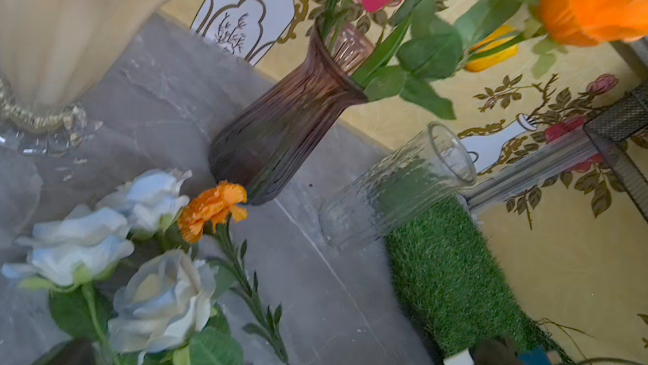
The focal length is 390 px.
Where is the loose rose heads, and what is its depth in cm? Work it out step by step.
Location: (163, 300)
Endpoints: (132, 280), (190, 333)
Size in the image = √((190 - 132)² + (333 - 280)²) = 79 px
Physical size ≈ 5.7 cm
Depth = focal length × physical size / size in the image = 390 × 5.7 / 79 = 28.1 cm
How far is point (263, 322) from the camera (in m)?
0.400
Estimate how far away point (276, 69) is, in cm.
68.0
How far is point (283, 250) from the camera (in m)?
0.475
